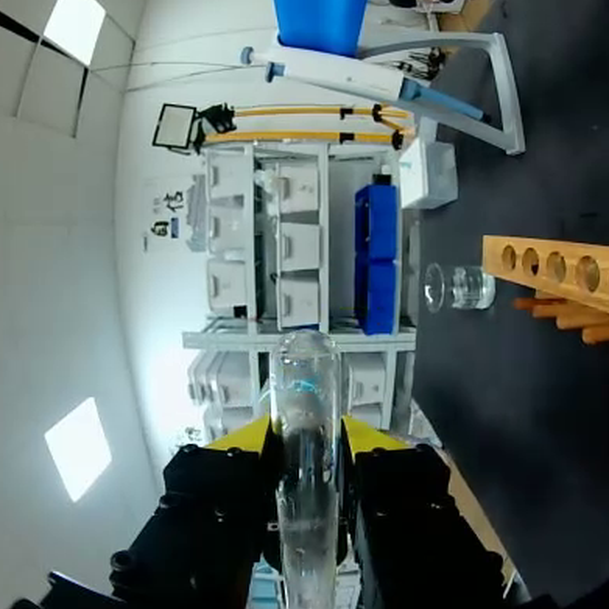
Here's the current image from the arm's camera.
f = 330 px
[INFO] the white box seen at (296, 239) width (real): 23 cm.
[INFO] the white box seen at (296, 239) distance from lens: 174 cm.
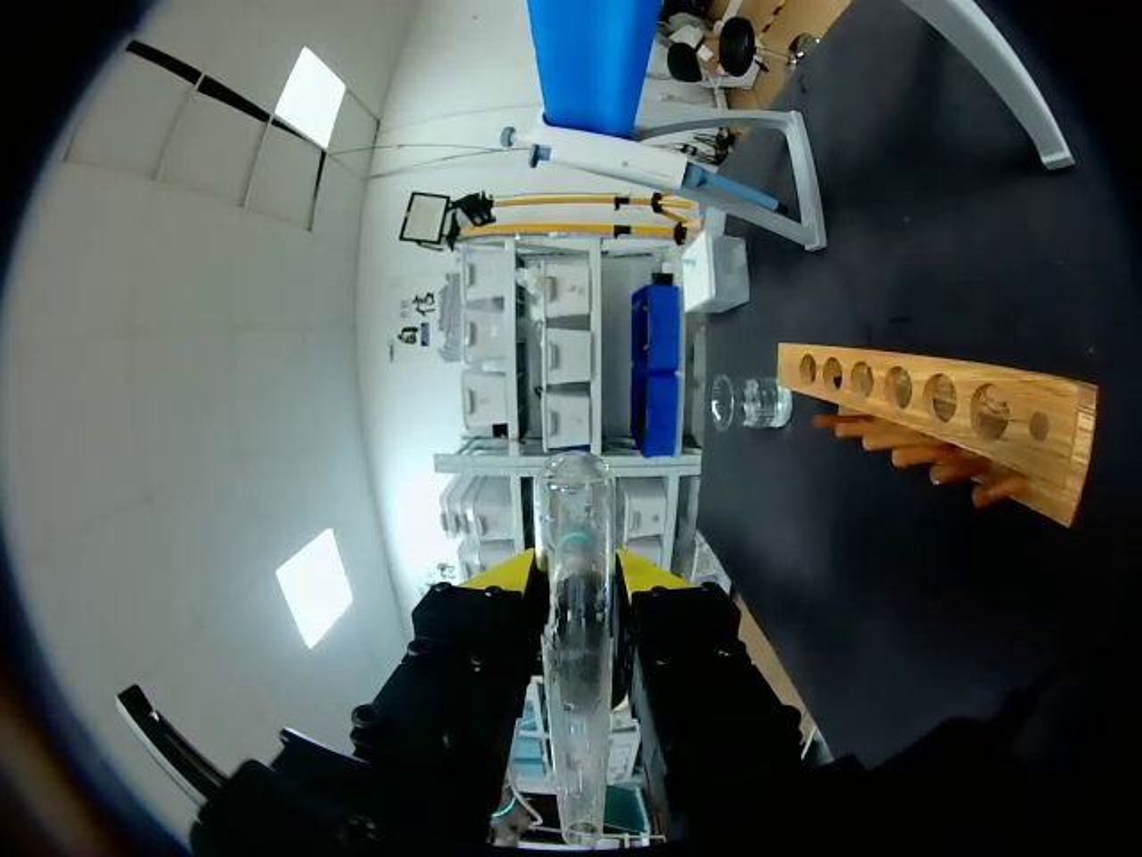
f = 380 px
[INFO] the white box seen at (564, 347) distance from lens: 174 cm.
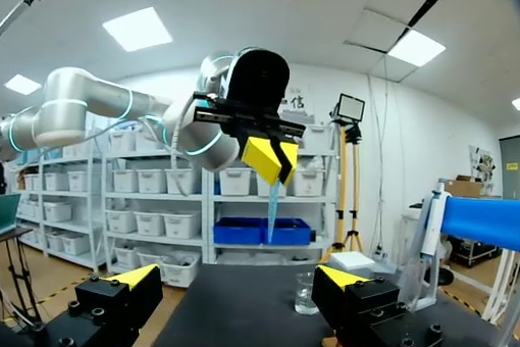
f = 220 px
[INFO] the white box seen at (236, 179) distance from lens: 183 cm.
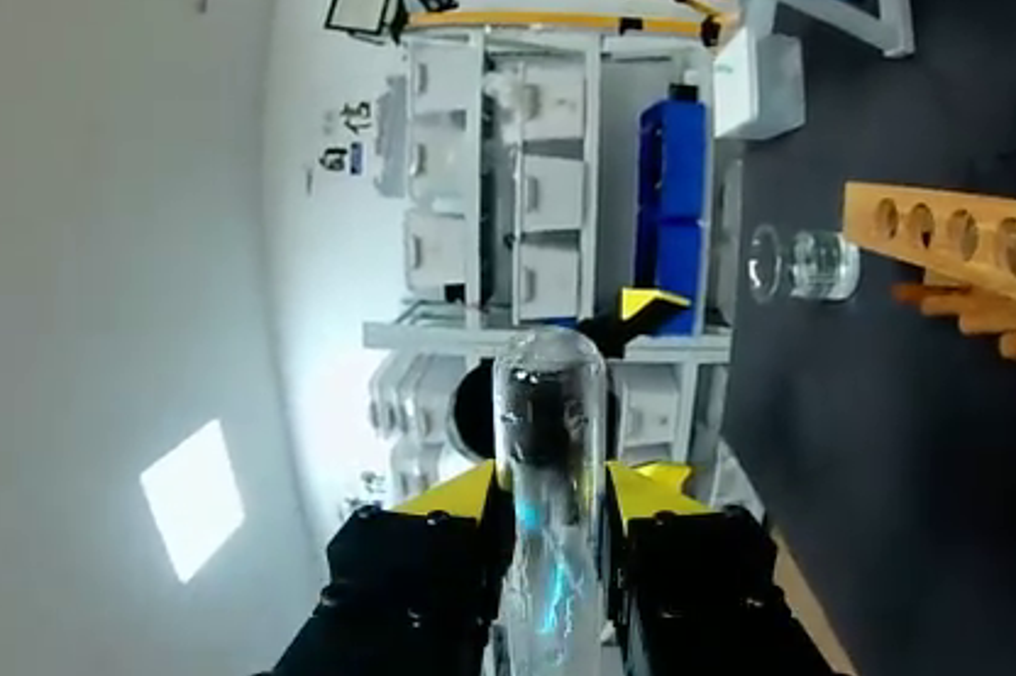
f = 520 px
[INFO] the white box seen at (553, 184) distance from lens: 174 cm.
